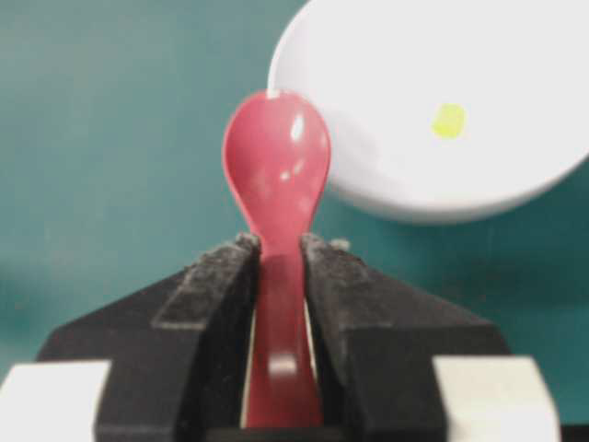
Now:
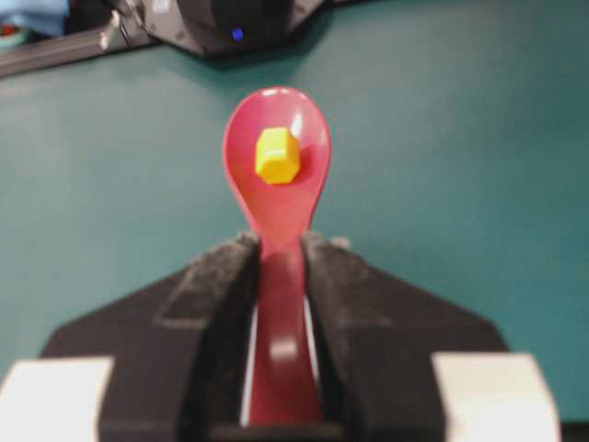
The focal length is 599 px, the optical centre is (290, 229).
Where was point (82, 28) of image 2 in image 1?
out of view
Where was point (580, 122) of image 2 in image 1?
out of view
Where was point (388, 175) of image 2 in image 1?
out of view
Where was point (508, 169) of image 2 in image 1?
out of view
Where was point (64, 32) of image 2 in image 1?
out of view
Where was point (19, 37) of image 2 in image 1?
out of view
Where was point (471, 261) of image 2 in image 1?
out of view
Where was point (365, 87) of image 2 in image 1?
out of view
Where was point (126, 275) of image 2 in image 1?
[201, 35]
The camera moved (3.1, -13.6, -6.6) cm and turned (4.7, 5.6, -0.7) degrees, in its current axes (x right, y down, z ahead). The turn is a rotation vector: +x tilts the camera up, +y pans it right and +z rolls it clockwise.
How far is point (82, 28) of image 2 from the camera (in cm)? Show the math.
Same point in image 1: out of view, so can't triangulate
Depth by eye ≈ 69.1 cm
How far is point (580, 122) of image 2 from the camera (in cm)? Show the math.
Same point in image 1: out of view, so can't triangulate
Depth by eye ≈ 50.1 cm
